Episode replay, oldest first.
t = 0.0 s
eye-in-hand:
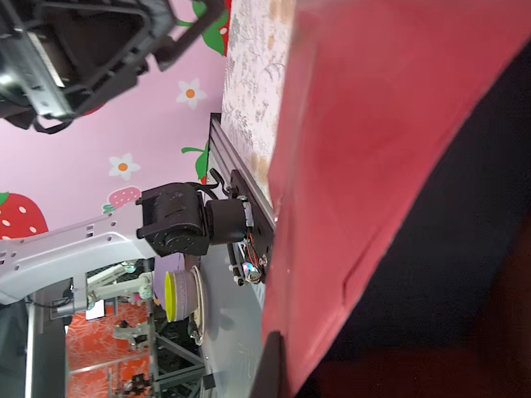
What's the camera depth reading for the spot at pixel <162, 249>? ~0.444 metres.
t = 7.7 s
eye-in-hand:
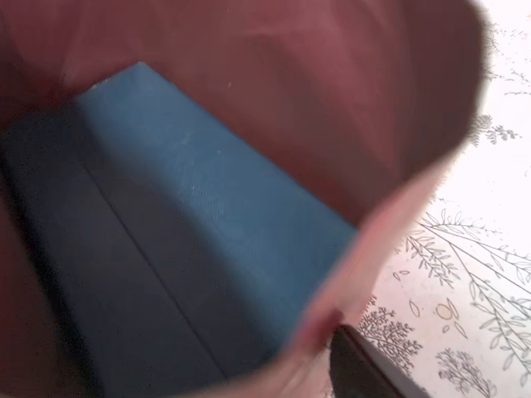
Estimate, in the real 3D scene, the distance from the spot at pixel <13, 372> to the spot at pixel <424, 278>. ~0.223 metres.
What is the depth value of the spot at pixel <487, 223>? ~0.266 metres.
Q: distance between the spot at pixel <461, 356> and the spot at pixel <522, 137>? ~0.167 metres.
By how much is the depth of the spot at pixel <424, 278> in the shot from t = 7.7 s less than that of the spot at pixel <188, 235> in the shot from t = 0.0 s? 0.189 metres.
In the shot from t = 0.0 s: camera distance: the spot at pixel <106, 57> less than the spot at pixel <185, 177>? Yes.
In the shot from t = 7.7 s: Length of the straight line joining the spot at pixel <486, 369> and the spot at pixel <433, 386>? ~0.027 metres.
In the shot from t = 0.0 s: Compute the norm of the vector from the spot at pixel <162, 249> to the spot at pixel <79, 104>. ~0.284 metres.
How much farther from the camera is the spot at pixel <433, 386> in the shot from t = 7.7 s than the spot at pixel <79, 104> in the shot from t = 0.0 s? 0.030 metres.
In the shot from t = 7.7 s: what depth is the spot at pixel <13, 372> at ~0.077 metres.
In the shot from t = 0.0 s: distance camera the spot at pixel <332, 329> ~0.069 metres.
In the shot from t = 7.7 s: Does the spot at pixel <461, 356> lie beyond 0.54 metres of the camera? No.
